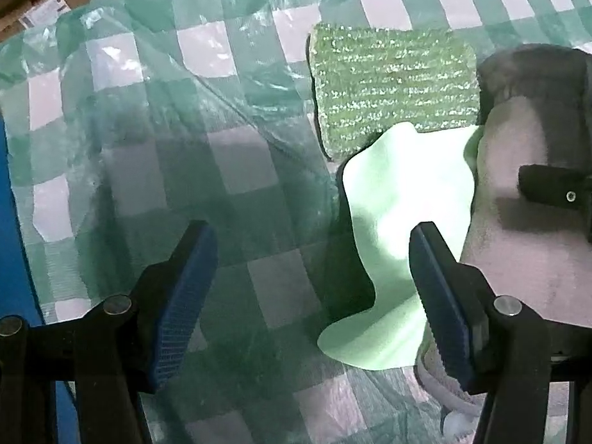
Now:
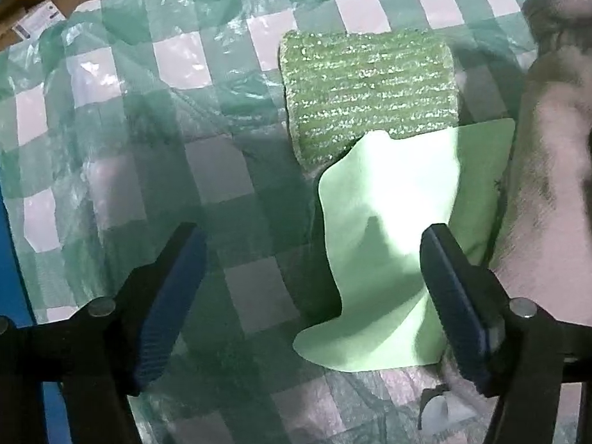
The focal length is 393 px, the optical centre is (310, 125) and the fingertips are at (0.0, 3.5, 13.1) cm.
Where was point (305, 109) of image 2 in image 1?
[334, 99]
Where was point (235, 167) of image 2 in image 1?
[259, 157]
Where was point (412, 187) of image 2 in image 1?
[440, 179]
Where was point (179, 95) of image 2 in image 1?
[203, 84]
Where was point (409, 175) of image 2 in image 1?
[432, 169]
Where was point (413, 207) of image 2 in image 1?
[437, 202]
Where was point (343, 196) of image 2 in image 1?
[368, 188]
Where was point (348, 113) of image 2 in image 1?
[376, 106]
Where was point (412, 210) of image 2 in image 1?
[436, 204]
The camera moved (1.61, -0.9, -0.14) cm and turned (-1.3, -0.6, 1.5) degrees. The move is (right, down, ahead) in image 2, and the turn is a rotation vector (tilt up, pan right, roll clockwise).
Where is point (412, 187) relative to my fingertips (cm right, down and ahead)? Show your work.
Match in image 1: (440, 179)
Lens distortion: too large to triangulate
Depth ≈ 18.7 cm
Right of the camera ≈ 5.0 cm
Down from the camera ≈ 3.0 cm
Offset = (right, down, depth) − fingertips = (5.0, 3.0, 18.7) − (0.0, 3.5, 13.1) = (5.0, -0.5, 5.6) cm
Between the fingers? no
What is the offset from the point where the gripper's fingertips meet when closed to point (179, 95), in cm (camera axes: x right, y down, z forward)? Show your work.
Match in image 1: (203, 84)
Lens distortion: too large to triangulate
Depth ≈ 21.0 cm
Right of the camera ≈ -7.3 cm
Down from the camera ≈ -1.7 cm
Offset = (right, down, depth) − fingertips = (-7.3, -1.7, 21.0) − (0.0, 3.5, 13.1) = (-7.3, -5.2, 7.9) cm
Between the fingers? no
